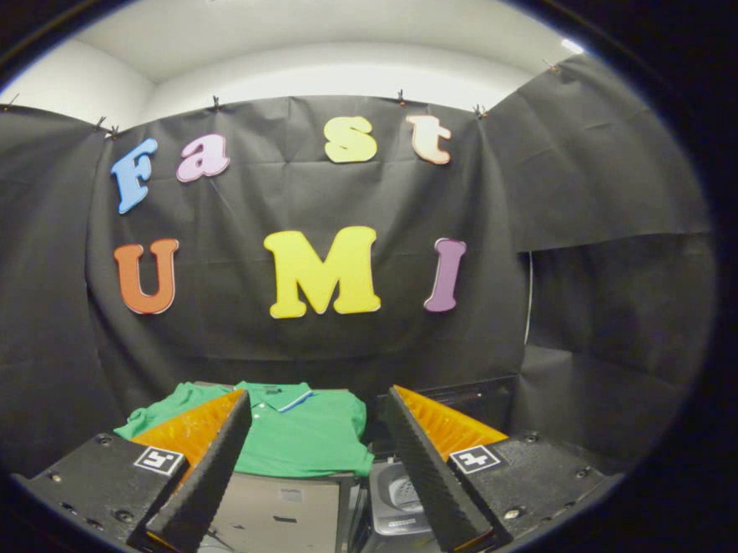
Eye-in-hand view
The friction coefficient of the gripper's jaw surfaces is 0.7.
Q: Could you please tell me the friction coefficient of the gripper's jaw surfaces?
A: The friction coefficient of the jaw surfaces is 0.7.
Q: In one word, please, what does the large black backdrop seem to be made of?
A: Fabric
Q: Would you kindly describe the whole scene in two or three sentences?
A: A gripper with two dark, ridged jaws backed by orange wedges points towards a green polo shirt lying on a surface. Behind it hangs a black backdrop with colourful letters spelling "Fast UMI". A pale wall and ceiling can be seen above the backdrop.
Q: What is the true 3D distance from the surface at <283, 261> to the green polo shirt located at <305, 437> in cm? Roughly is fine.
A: 62 cm
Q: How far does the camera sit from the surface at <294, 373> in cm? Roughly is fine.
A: 86 cm
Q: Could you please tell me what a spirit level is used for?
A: Checking whether a surface is level
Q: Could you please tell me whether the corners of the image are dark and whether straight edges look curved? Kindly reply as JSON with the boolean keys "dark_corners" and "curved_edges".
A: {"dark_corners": true, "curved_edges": true}
